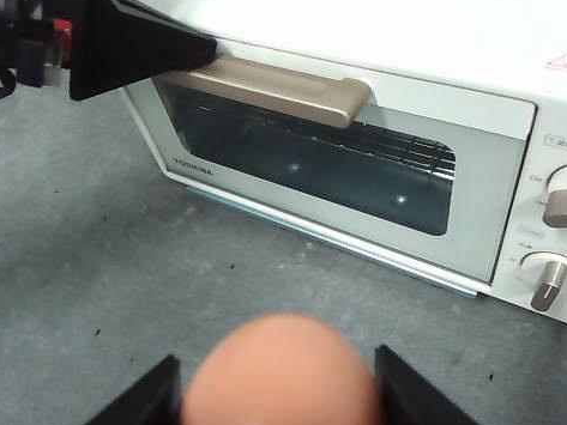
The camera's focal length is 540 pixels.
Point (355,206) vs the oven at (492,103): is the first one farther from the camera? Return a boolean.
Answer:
true
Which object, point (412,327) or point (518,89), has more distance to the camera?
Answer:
point (412,327)
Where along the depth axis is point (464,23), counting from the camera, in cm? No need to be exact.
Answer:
28 cm
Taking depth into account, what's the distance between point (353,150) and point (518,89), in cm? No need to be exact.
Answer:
24 cm
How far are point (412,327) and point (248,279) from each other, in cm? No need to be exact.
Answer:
14 cm
